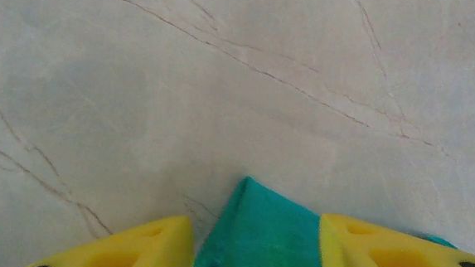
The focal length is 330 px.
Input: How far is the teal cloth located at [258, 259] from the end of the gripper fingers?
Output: 1.1 centimetres
